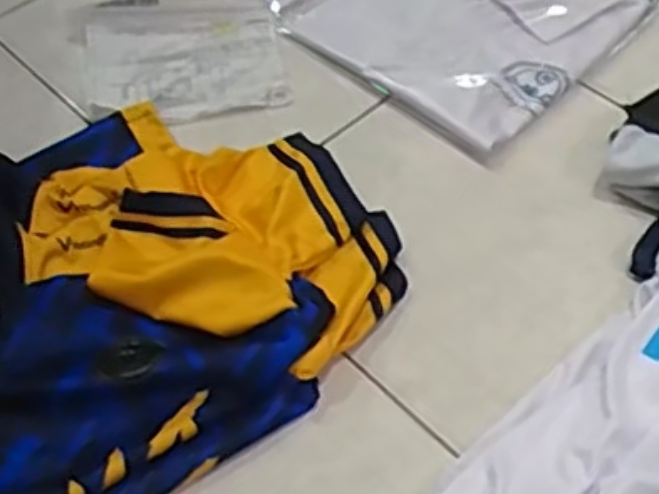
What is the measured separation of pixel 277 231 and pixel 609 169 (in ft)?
0.996

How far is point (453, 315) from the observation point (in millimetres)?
788

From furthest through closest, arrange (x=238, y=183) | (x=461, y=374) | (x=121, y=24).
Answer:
1. (x=121, y=24)
2. (x=238, y=183)
3. (x=461, y=374)

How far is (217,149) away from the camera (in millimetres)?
875

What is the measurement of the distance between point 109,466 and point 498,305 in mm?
335

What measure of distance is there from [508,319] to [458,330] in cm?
4.3

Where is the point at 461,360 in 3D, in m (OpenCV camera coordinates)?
(0.106, 0.091, 0.768)

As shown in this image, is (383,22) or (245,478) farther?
(383,22)

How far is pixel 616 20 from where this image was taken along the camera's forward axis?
98.3cm

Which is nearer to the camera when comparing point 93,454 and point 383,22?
point 93,454

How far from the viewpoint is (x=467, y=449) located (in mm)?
714

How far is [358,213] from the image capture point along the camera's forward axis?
82.5cm

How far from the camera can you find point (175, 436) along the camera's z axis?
70.0 centimetres

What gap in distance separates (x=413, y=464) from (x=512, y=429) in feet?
0.257

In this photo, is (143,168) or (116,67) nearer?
(143,168)

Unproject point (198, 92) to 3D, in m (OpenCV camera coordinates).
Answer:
(-0.131, -0.154, 0.936)

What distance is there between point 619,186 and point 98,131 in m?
0.470

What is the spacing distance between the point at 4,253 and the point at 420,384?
345 mm

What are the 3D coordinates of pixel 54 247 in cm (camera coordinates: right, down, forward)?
(-22.1, 0.0, 75.8)

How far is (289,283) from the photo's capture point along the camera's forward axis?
29.41 inches

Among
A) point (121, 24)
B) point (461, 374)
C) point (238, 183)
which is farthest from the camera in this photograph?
point (121, 24)

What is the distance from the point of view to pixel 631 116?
0.879 meters

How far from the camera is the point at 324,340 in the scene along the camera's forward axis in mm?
736
